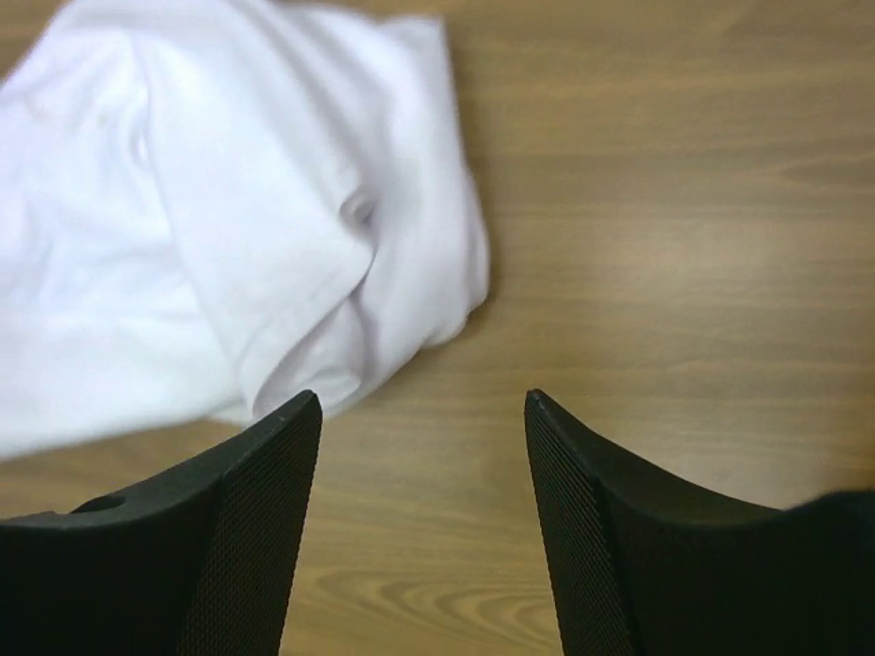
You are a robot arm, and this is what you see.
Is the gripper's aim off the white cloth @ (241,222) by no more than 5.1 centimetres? no
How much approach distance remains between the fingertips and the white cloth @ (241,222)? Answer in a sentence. In the pointing direction, the distance still to close between the jaws and the white cloth @ (241,222) is 10.0 centimetres.
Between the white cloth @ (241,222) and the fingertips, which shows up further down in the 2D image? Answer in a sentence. In the 2D image, the fingertips appear further down.
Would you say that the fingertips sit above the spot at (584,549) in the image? Yes.
